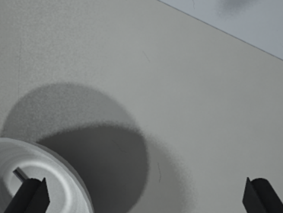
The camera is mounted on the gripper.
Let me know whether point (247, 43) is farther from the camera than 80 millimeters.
Yes
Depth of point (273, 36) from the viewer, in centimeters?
The depth is 18.0 centimeters.
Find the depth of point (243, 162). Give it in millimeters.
Looks like 208 millimeters.
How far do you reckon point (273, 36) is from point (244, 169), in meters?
0.109 meters or so.
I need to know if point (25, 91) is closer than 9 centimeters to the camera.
No
